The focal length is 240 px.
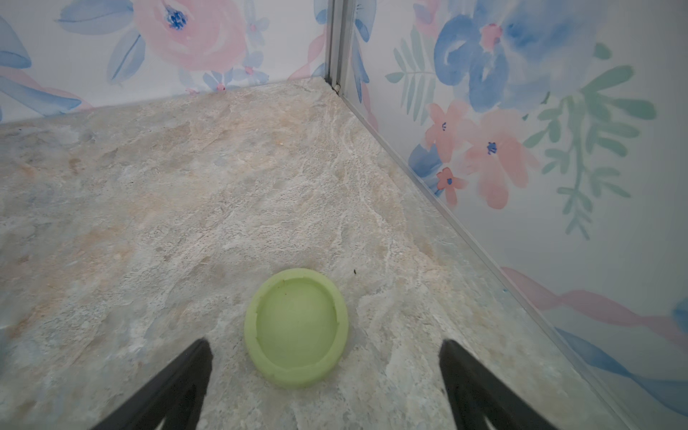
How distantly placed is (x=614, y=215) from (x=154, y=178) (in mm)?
427

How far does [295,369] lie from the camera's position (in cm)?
16.7

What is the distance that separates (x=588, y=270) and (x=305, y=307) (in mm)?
241

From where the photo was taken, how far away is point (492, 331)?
8.17 inches

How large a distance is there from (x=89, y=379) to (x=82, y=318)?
1.83 inches

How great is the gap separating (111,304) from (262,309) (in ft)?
0.405

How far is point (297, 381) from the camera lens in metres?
0.163

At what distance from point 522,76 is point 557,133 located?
0.054 meters

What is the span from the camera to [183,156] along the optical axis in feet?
0.992

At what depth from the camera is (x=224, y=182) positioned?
0.926 ft

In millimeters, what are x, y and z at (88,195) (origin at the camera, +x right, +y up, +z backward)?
(-255, 19, -256)

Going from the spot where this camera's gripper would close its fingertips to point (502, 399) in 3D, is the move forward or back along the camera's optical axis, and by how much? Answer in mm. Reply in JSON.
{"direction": "back", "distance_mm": 31}

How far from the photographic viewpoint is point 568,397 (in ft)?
0.599

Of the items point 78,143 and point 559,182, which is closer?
point 559,182

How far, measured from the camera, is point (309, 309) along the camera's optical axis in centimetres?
19.7

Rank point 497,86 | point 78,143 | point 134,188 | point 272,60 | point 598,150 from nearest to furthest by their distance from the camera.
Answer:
point 598,150
point 497,86
point 134,188
point 78,143
point 272,60

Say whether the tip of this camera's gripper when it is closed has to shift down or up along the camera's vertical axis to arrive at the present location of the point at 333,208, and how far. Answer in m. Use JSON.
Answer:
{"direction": "up", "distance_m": 0.058}

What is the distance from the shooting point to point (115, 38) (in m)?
0.335

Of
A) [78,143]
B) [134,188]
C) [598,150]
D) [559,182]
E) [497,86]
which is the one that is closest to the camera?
[598,150]

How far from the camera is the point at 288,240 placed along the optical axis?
242 mm

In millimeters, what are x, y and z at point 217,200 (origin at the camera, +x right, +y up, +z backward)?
(-123, 15, -265)

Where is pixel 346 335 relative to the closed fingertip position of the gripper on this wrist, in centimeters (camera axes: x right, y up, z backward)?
(1.2, -3.4, -8.7)

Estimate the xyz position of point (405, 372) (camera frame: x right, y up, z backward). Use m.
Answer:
(0.059, -0.112, -0.184)

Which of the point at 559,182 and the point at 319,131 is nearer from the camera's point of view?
the point at 559,182

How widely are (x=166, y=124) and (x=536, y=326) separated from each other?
18.81 inches

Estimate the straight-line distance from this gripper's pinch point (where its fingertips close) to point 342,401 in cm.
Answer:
10.6
